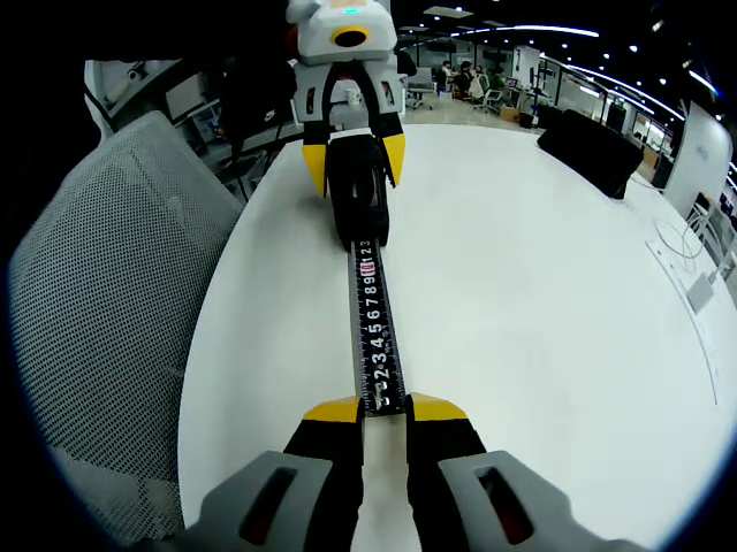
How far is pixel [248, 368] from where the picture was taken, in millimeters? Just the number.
145

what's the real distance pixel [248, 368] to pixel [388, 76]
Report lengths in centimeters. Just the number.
26

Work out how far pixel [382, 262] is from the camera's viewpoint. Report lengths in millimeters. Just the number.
199

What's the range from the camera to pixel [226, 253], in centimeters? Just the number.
23

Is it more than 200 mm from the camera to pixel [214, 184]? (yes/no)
yes

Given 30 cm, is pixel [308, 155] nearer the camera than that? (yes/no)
yes

